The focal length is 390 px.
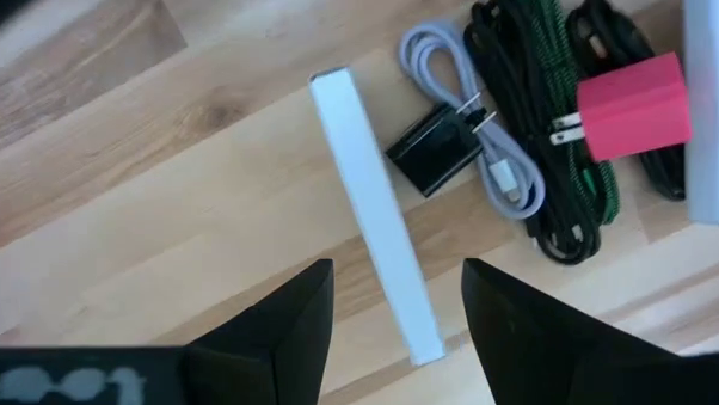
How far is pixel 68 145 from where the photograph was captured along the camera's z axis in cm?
21.0

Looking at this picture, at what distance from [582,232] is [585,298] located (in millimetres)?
61

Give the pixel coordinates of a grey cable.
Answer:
(501,146)

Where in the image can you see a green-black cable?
(559, 50)

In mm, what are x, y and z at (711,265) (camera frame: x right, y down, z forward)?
(228, 41, 243)

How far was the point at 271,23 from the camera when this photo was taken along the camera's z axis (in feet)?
0.651

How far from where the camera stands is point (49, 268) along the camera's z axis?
0.747 feet

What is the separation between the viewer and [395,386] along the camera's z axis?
0.257m

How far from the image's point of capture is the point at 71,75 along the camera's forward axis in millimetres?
201

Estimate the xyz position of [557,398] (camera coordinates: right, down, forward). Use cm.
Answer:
(3.3, 3.3, 6.3)

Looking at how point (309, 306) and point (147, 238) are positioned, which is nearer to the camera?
point (309, 306)

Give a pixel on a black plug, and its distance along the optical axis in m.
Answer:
(430, 152), 0.186 m

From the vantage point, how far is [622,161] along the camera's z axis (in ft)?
0.732

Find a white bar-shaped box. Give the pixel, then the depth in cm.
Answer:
[370,206], 13.7 cm

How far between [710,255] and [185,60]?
0.334m

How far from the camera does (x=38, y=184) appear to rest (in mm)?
215

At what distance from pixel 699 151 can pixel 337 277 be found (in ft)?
0.656

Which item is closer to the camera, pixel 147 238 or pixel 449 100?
pixel 449 100

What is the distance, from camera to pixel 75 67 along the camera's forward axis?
0.200 m

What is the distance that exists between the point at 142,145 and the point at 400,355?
20.0 centimetres

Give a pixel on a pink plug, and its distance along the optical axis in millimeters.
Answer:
(633, 104), 163 millimeters

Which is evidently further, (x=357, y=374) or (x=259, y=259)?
(x=357, y=374)
